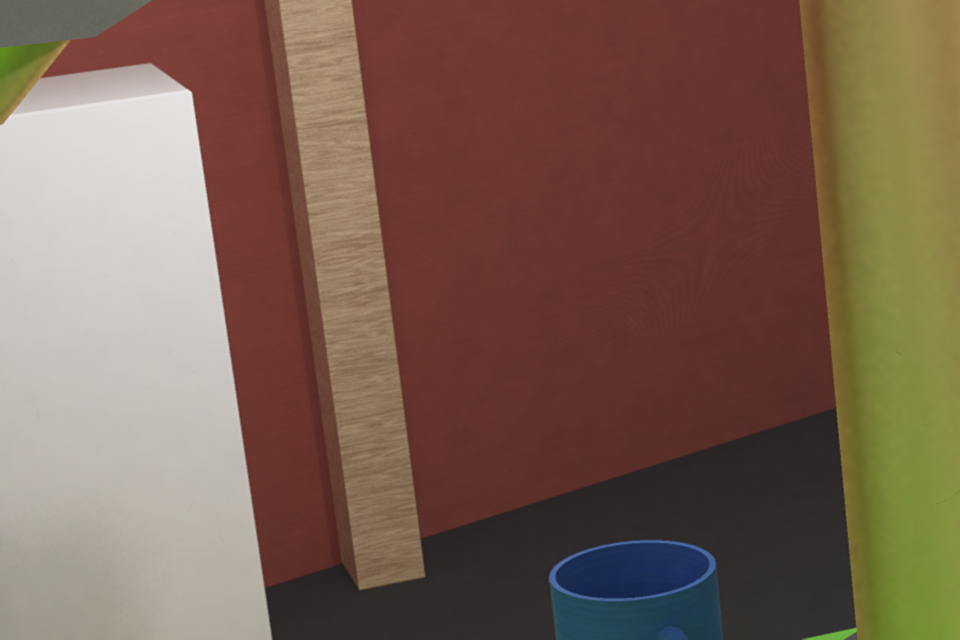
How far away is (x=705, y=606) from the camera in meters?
1.01

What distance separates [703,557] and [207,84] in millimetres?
3047

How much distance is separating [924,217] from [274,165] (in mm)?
3545

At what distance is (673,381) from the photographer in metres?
4.68

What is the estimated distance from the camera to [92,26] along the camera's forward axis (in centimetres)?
48.2

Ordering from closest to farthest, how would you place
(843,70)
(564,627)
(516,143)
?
(843,70) < (564,627) < (516,143)

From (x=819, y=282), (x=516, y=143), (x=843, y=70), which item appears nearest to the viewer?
(x=843, y=70)

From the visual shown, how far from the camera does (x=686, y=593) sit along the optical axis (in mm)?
1003

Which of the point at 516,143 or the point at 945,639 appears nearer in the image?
the point at 945,639

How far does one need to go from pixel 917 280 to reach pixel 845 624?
10.378 ft

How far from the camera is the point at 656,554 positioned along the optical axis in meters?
1.07

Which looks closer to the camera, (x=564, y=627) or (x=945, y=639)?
(x=945, y=639)

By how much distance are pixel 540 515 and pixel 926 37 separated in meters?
3.90

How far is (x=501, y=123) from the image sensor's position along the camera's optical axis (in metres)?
4.34

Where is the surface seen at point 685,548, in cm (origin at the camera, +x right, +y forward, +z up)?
(10.7, 106.2, -11.9)

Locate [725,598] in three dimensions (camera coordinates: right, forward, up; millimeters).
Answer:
(461, 3838, -523)

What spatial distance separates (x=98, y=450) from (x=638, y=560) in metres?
2.04

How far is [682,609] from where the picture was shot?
1003 mm

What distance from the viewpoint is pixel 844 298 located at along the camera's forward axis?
0.60 metres

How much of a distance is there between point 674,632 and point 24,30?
0.59 meters

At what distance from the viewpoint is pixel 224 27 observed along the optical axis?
3972 millimetres

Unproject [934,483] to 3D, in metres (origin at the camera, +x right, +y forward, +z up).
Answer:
(0.132, 0.596, -0.048)
